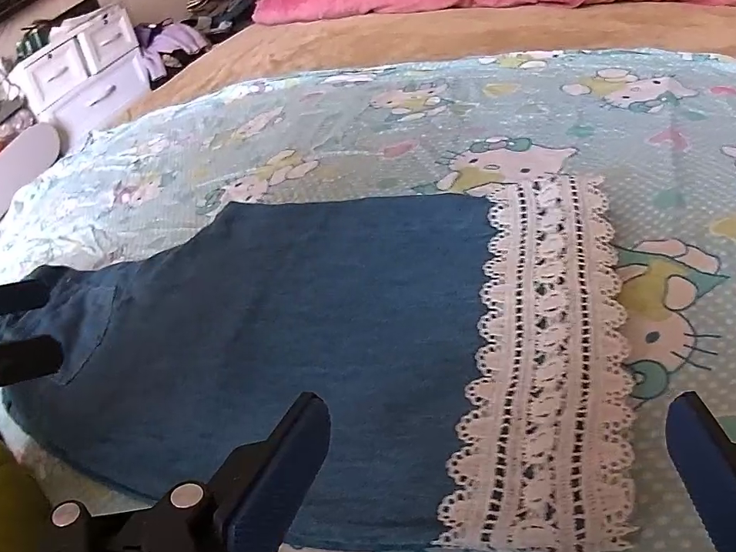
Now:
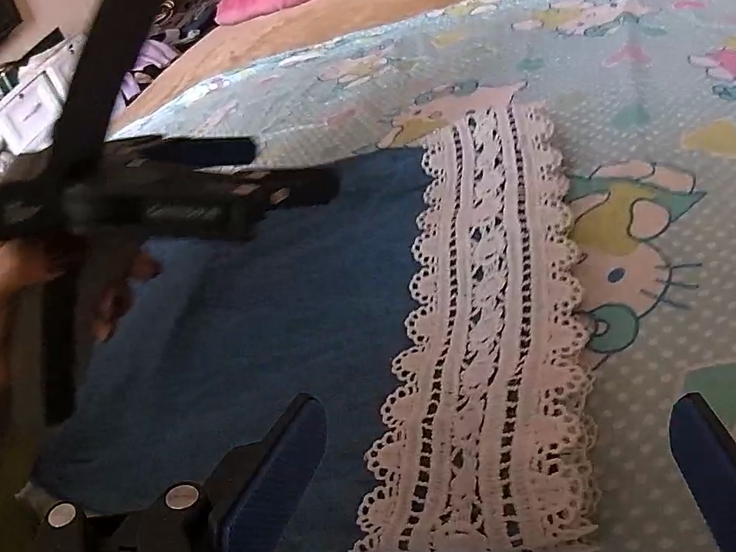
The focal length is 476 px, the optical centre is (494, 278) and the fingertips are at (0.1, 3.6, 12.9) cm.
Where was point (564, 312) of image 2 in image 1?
[615, 363]
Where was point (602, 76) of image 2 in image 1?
[645, 154]
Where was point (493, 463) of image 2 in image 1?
[566, 475]
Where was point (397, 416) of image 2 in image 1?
[472, 433]
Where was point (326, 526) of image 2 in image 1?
[406, 521]
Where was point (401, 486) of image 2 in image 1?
[479, 491]
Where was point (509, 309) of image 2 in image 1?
[572, 356]
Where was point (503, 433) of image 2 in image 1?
[573, 452]
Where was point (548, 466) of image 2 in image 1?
[611, 479]
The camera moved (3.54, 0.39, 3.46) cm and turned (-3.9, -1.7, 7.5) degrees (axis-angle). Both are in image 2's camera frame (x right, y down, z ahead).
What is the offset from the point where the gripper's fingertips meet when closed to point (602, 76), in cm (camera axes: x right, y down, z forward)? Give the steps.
Match in image 1: (645, 154)
Lens distortion: large, but it mostly cancels out here
Corrected for the turn = (645, 154) rotated by (3.9, 1.7, -7.5) degrees = (644, 97)
Disparity in x = 644 − 602 = 42 px
Pixels from centre = 644 − 494 = 150 px
Depth = (focal length × move right − pixels from centre × move ahead) / disparity = (476 × 3.54 − 150 × 3.46) / 42 = (1685.04 − 519) / 42 = 1166.04 / 42 = 27.8 cm
Right of the camera ≈ 6.9 cm
Down from the camera ≈ -12.9 cm
Offset = (right, down, depth) − fingertips = (6.9, -12.9, 27.8) − (0.1, 3.6, 12.9) = (6.8, -16.5, 14.9) cm
Between the fingers? no
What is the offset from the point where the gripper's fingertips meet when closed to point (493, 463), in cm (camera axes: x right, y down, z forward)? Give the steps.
Match in image 1: (566, 475)
Lens distortion: too large to triangulate
Depth by eye ≈ 12.0 cm
Right of the camera ≈ 0.0 cm
Down from the camera ≈ 4.9 cm
Offset = (right, down, depth) − fingertips = (0.0, 4.9, 12.0) − (0.1, 3.6, 12.9) = (-0.1, 1.3, -0.9) cm
Between the fingers? yes
